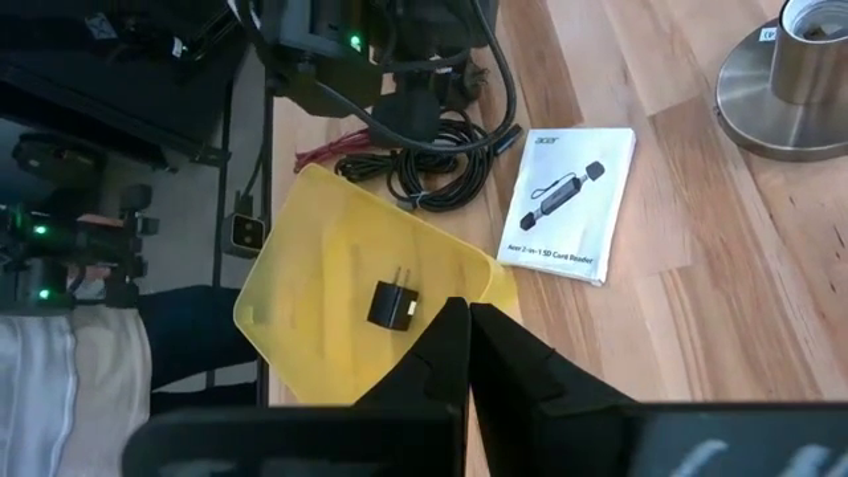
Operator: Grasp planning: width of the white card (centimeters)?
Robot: 8.4 centimetres
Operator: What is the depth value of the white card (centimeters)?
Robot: 33.4 centimetres
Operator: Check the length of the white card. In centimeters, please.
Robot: 11.9 centimetres
